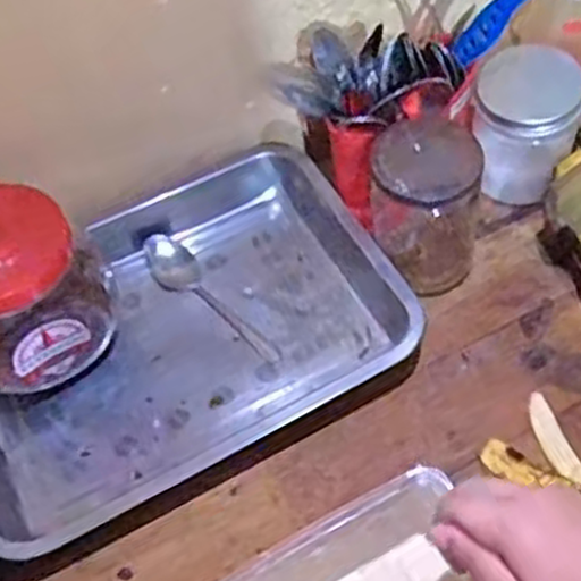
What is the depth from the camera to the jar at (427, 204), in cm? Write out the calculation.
Opposite edges: (429, 114), (423, 296)
True span parallel to the image plane ≈ 14.2 cm
Span in pixels = √((429 - 423)² + (296 - 114)²) = 182 px
Focal length ≈ 860 px
Distance from the camera = focal length × true span / span in pixels = 860 × 14.2 / 182 = 67.1 cm
